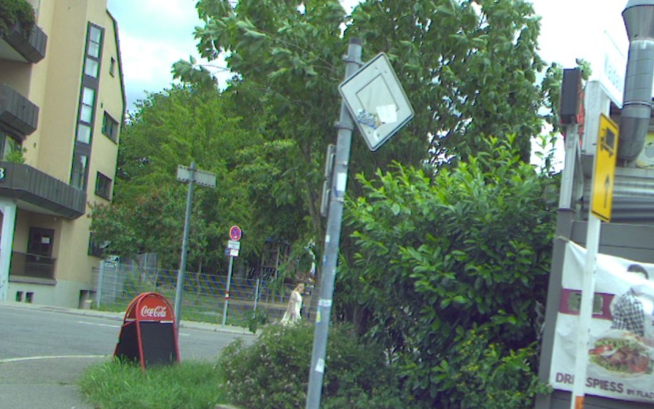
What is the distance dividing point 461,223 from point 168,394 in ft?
11.4

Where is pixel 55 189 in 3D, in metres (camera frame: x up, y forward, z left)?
(0.42, 29.84, 10.45)

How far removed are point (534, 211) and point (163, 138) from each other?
40.0 m

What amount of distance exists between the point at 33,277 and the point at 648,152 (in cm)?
2766

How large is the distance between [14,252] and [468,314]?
94.4ft

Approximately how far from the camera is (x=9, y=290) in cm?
2762

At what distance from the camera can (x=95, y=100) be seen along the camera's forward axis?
33959 millimetres

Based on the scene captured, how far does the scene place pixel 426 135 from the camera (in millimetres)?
8434

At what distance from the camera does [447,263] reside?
219 inches

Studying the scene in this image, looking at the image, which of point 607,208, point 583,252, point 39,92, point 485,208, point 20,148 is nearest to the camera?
point 607,208

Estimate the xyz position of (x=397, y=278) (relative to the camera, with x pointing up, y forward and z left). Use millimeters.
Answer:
(-615, 6149, -615)

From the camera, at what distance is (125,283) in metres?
27.7

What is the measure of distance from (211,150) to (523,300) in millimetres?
31690

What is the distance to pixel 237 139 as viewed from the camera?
39.6 m

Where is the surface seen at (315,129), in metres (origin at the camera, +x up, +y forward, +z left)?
(0.82, 8.56, 0.11)

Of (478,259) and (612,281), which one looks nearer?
(612,281)

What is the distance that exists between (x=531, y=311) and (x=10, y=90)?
1062 inches

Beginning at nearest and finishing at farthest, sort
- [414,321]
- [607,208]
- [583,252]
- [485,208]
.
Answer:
[607,208], [583,252], [485,208], [414,321]

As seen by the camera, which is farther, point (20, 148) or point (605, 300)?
point (20, 148)

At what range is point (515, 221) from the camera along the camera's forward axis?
541cm

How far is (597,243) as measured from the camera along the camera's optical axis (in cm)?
432

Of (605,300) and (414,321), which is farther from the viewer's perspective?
(414,321)

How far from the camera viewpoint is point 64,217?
107 feet
